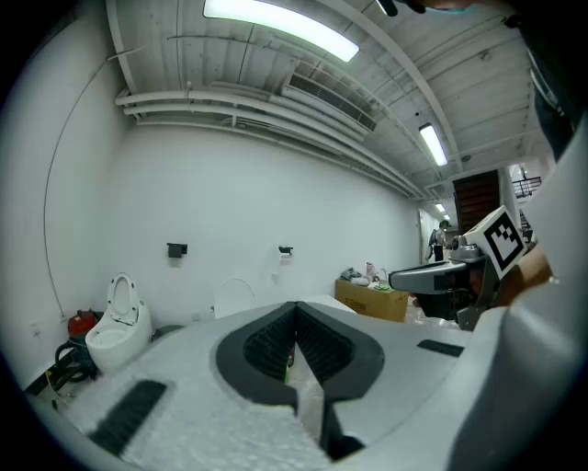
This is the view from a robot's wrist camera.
Tell me which of the spot at (277, 143) and the spot at (367, 246) sits nearer to the lens. the spot at (277, 143)
What depth does the camera see the spot at (223, 286) at in metres? 1.07 m
in the picture how much farther away the spot at (413, 231) is than the spot at (325, 351)
[metres] 3.37 m
Please tell me the depth of the spot at (361, 282) as seen from the camera. [metres] 1.60 m
Is the spot at (341, 298) less than 4 m out from the lens? Yes or no? yes
Based on this photo, what's the distance between the spot at (223, 286) and the spot at (361, 282) in metres? 1.55 m
